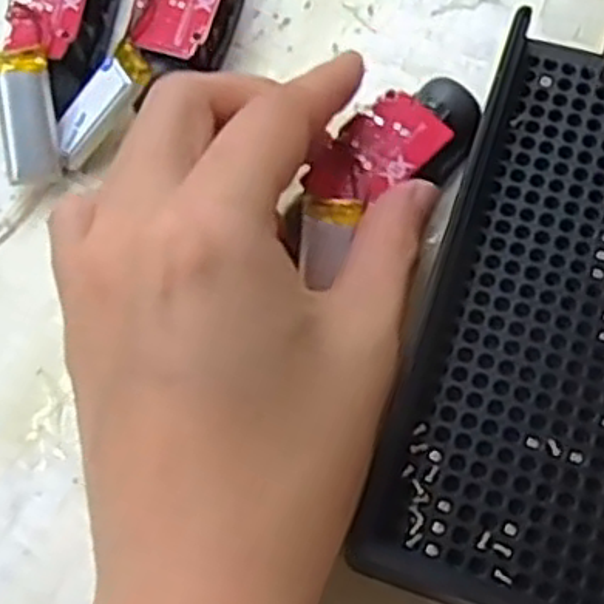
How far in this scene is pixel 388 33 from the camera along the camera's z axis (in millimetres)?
254

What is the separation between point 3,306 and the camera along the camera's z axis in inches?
9.13

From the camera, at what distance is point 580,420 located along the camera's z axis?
0.200 metres

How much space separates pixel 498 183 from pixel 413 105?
2.8cm

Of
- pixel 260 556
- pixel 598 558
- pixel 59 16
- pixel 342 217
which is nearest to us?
pixel 260 556

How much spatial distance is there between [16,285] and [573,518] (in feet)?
0.472

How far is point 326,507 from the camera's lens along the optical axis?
0.550 feet

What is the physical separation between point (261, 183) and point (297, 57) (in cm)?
8.8

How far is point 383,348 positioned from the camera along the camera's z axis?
186mm

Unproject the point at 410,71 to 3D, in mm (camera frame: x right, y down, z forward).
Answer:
(30, -64, 250)

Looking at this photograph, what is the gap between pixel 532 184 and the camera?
8.61 inches

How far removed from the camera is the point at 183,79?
201 mm

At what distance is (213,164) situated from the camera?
177mm

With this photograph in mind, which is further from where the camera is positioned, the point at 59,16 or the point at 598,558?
the point at 59,16

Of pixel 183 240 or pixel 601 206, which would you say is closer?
pixel 183 240

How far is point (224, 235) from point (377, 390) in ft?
0.144

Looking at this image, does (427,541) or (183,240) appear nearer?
(183,240)

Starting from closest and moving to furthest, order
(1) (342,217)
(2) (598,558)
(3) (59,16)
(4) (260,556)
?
(4) (260,556)
(2) (598,558)
(1) (342,217)
(3) (59,16)

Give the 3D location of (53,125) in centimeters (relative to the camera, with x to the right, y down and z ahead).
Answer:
(-6.5, -4.6, 23.7)

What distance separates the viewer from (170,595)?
0.546 ft

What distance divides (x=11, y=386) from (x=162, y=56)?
9.2 centimetres

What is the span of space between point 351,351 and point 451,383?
0.114 feet

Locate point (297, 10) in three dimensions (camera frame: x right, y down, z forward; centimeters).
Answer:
(-0.1, -8.3, 25.6)
